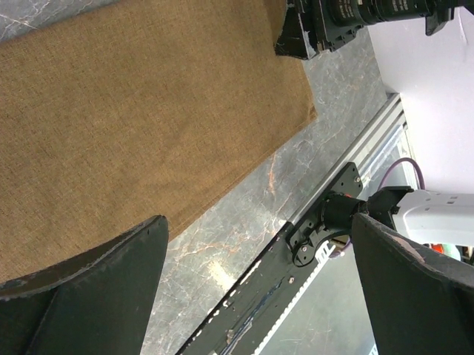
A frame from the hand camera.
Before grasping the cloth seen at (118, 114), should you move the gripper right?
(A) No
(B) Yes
A

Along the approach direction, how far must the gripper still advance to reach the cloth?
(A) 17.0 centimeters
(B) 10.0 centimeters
A

